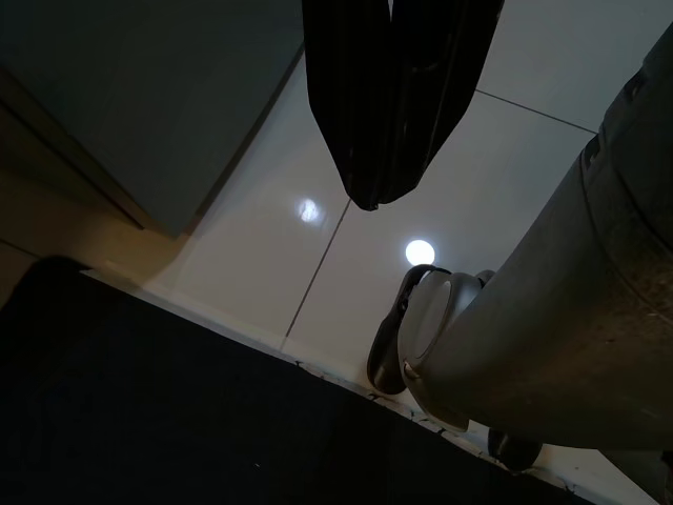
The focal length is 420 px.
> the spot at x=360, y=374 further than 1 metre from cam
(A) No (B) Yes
A
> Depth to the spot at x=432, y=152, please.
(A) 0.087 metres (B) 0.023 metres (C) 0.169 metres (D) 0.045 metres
A
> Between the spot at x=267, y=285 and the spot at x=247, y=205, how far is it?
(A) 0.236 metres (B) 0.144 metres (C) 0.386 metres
B
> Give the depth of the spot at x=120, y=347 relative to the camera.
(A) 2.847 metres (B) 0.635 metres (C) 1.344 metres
B
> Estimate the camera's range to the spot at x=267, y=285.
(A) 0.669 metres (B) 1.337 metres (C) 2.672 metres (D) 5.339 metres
A
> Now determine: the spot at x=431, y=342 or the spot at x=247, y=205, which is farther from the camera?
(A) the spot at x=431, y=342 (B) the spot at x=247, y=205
B
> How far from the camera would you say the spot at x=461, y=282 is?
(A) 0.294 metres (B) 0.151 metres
A
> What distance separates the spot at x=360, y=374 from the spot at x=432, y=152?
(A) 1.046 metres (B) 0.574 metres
B
